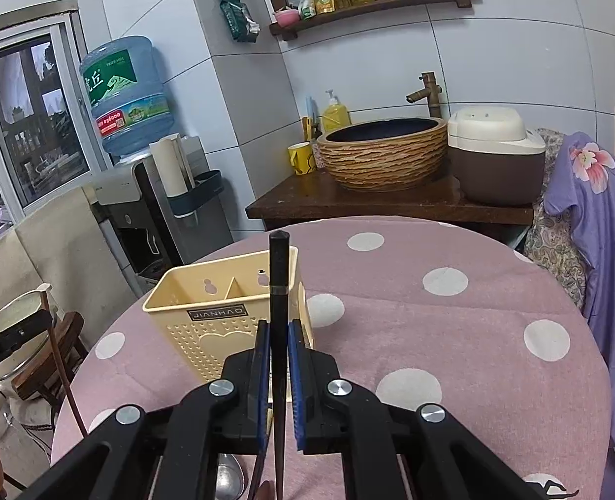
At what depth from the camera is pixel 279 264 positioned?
10.0cm

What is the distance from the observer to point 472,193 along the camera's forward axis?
58.1 centimetres

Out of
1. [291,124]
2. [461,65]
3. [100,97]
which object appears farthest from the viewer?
[291,124]

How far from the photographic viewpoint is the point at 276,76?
39.41 inches

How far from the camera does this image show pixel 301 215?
32.22 inches

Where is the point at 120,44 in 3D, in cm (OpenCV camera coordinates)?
(-53.6, -62.3, 61.7)

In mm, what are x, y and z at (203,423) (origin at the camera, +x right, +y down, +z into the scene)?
(-24, 41, 60)

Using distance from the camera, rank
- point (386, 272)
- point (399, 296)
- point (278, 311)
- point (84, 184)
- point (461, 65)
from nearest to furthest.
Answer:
point (278, 311) < point (399, 296) < point (386, 272) < point (461, 65) < point (84, 184)

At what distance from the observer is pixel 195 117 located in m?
0.876

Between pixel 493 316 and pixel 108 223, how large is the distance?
116.4 centimetres

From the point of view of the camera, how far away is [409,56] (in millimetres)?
835

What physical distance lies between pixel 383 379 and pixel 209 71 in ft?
2.937

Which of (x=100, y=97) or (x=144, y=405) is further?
(x=100, y=97)

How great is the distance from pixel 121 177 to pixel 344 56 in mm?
858

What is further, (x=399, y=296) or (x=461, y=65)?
(x=461, y=65)

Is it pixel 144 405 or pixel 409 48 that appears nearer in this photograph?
pixel 144 405

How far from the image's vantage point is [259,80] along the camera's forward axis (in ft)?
3.025

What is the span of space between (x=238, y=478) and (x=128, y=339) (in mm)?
346

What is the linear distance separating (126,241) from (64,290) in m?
0.299

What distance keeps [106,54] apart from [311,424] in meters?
1.007

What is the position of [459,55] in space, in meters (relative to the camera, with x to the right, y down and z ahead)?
(0.518, -0.634, 0.755)

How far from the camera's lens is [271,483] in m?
0.212

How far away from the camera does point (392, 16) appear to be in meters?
0.774
